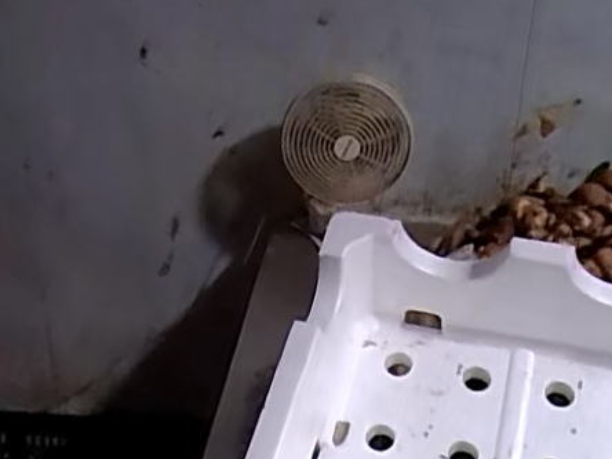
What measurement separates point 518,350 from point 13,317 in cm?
118.4

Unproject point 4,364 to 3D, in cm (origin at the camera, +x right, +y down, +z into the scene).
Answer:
(-62.2, 28.0, 168.1)

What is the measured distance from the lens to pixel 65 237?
5.281ft

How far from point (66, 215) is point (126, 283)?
0.577 ft

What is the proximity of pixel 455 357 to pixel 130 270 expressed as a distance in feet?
2.958

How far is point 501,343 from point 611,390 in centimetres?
11.8

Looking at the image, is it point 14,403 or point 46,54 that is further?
point 14,403

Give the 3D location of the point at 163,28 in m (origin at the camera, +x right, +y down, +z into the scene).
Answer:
(-0.246, -0.348, 1.420)

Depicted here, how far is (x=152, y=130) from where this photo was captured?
1.497 meters

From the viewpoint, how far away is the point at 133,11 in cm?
141.2

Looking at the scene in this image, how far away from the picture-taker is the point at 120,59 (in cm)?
146.4

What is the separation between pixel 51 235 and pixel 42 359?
0.262 meters

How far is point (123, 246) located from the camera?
5.156ft

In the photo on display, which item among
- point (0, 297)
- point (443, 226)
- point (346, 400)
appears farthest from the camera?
point (0, 297)

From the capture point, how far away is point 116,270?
1.588m

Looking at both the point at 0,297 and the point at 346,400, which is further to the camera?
the point at 0,297

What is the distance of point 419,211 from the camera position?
1529 millimetres

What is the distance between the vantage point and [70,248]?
1.609 m

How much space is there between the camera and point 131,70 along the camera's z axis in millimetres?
1467

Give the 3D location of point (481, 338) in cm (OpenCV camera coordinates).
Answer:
(18.5, 11.5, 83.5)

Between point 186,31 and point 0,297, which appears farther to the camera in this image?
point 0,297

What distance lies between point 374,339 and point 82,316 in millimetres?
937

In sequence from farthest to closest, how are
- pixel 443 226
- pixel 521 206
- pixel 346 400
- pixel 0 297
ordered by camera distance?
pixel 0 297 > pixel 443 226 > pixel 521 206 > pixel 346 400
